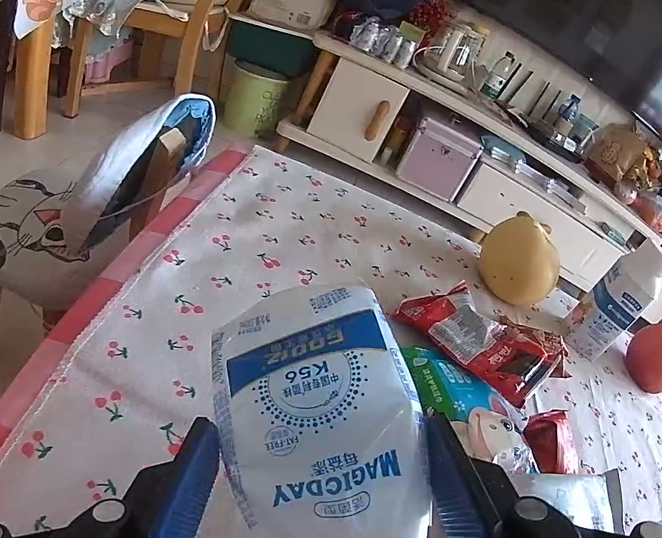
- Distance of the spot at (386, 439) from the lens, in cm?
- 10.3 centimetres from the camera.
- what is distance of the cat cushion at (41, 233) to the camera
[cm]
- About 48.4 centimetres.
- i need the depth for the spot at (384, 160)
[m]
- Around 1.453 metres.
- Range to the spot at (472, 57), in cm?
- About 135.2 centimetres.
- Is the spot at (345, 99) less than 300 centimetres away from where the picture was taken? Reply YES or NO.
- YES
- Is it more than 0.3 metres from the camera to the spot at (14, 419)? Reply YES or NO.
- NO
